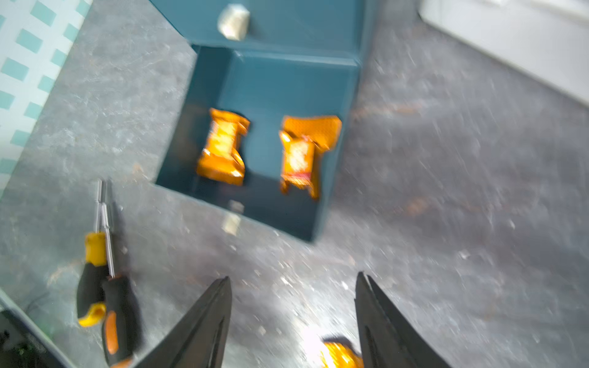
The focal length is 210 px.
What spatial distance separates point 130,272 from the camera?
28.4cm

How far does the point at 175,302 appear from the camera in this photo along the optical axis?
25.9 centimetres

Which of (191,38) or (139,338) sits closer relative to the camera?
(191,38)

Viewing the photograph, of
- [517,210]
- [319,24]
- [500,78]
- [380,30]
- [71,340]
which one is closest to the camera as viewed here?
[319,24]

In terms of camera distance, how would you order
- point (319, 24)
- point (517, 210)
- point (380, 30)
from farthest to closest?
point (380, 30) > point (517, 210) > point (319, 24)

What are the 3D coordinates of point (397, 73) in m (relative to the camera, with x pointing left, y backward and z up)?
(-0.125, -0.239, 0.113)

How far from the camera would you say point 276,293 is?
229 millimetres

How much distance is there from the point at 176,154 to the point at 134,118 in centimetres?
16.7

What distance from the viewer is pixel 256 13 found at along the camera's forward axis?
16.4cm

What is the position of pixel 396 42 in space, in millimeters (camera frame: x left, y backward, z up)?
(-128, -246, 151)

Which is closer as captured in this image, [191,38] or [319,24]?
[319,24]

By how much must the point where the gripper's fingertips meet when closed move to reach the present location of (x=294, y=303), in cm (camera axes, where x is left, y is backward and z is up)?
(-0.5, -12.7, -7.5)

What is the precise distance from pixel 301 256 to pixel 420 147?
16.8cm

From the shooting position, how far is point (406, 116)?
228 millimetres

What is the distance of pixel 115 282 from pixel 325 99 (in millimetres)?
344

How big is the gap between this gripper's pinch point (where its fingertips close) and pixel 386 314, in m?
0.040

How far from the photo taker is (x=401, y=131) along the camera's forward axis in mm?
227

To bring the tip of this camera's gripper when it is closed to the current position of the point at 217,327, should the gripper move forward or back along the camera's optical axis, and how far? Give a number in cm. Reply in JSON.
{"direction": "back", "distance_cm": 2.3}

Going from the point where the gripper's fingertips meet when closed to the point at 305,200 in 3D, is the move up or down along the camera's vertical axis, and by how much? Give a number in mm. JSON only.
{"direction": "up", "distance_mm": 27}

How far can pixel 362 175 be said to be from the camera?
22.9 cm

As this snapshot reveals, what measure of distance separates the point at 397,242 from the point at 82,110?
0.550 m

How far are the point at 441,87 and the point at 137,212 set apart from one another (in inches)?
16.47

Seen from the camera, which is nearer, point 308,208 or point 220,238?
point 308,208

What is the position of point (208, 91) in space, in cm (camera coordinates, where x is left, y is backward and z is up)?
(10.8, -27.3, 10.7)

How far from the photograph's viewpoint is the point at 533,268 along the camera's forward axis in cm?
17.8

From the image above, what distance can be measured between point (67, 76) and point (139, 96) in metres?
0.213

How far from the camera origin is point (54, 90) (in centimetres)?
41.3
